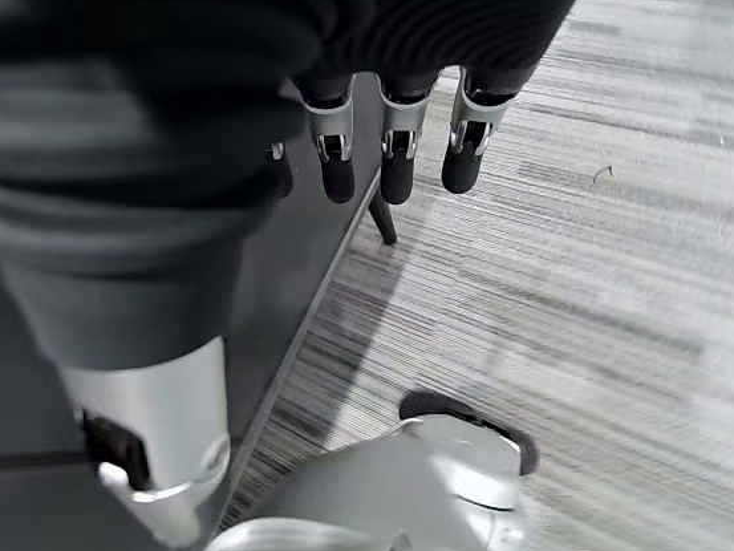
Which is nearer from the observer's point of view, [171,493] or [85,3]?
[85,3]

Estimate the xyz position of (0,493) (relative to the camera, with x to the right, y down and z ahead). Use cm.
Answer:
(-19.5, 11.6, 21.5)

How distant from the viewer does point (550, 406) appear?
1.769 feet

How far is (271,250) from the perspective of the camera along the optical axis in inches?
14.84

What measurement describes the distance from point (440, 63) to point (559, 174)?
637mm

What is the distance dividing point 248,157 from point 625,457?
1.963 ft

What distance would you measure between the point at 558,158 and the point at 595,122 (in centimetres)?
8.2

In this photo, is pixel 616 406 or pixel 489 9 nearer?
pixel 489 9

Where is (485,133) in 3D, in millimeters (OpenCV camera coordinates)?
(39, -47, 140)

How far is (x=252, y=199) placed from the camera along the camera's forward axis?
0.212 ft

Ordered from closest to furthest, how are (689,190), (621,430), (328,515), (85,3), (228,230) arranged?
1. (85,3)
2. (228,230)
3. (328,515)
4. (621,430)
5. (689,190)

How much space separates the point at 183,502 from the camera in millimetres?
83

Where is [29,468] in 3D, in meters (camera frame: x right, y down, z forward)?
(-0.188, 0.107, 0.226)

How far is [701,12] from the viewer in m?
0.693

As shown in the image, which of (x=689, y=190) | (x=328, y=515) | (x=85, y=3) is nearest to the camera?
(x=85, y=3)

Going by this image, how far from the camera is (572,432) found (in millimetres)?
524

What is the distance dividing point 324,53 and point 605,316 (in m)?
0.592

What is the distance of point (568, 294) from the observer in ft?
1.922

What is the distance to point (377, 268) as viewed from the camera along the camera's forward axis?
2.196ft

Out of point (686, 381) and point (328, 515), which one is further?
point (686, 381)

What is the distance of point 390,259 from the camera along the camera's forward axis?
2.198 feet

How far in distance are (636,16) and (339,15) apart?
2.911 feet

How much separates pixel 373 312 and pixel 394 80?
52.9 cm
